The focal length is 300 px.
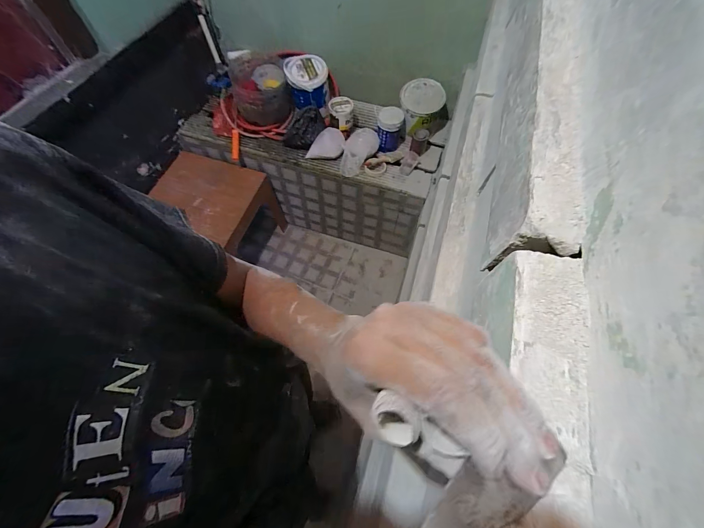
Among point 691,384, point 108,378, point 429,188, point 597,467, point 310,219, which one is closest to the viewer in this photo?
point 691,384

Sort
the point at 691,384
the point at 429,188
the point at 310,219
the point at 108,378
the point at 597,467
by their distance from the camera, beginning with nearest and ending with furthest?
the point at 691,384 → the point at 597,467 → the point at 108,378 → the point at 429,188 → the point at 310,219

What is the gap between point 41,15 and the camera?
822 millimetres

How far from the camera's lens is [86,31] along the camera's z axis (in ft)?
2.992

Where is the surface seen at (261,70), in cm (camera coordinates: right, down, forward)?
(-38.2, -81.3, 125.4)

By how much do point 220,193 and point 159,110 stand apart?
0.431 metres

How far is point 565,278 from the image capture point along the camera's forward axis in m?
0.197

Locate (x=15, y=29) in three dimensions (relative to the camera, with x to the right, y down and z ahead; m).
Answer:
(-0.929, -0.649, 0.826)

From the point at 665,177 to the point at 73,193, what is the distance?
1.190ft

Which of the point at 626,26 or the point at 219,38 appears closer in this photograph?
the point at 626,26

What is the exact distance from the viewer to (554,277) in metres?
0.198

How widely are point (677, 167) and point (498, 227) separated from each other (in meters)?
0.122

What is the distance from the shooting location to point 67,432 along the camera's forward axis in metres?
0.163

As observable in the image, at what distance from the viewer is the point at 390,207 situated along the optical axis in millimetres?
1362

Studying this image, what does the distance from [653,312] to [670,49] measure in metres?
0.166

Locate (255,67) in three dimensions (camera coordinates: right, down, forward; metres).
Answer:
(-0.404, -0.829, 1.259)

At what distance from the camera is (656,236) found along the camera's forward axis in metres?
0.152

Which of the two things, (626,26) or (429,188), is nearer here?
(626,26)

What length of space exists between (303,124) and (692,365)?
1342mm

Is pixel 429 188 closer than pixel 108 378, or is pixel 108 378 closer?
pixel 108 378

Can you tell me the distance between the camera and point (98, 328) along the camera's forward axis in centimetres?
18.9

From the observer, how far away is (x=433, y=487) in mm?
127

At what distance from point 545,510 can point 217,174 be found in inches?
59.67
